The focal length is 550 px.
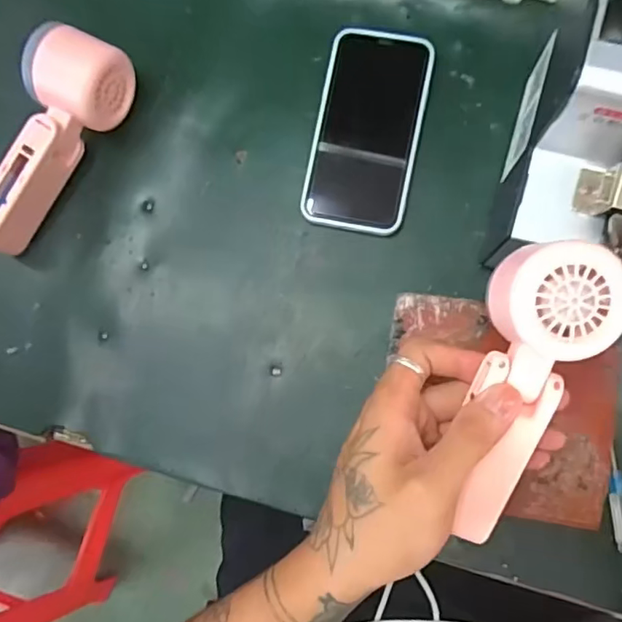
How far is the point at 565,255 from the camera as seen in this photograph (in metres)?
0.257

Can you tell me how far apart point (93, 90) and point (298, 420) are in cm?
26.7

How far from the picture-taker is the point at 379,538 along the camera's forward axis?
257 millimetres

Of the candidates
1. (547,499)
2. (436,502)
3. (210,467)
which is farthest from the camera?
(210,467)

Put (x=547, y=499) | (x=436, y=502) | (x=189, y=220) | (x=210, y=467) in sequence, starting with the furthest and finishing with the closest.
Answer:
(x=189, y=220), (x=210, y=467), (x=547, y=499), (x=436, y=502)

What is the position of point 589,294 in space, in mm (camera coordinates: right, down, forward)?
(132, -7, 256)

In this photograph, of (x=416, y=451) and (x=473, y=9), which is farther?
(x=473, y=9)

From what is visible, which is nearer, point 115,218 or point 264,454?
point 264,454

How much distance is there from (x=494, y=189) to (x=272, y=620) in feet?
1.078

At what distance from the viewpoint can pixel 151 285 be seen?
41.7cm

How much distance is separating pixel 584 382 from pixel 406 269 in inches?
5.57

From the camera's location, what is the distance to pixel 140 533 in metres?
1.114

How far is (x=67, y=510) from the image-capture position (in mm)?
1086

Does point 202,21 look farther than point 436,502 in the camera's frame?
Yes

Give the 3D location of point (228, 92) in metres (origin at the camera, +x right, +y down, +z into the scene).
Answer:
(-0.063, -0.167, 0.437)

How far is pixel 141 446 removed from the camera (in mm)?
386

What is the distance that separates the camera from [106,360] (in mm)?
408

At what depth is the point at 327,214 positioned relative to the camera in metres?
0.406

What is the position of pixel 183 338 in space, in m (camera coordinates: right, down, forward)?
(-0.094, 0.021, 0.407)

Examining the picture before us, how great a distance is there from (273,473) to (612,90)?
300mm

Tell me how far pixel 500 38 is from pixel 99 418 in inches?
15.93

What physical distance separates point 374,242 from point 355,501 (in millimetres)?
199

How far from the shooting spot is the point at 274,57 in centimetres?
43.5
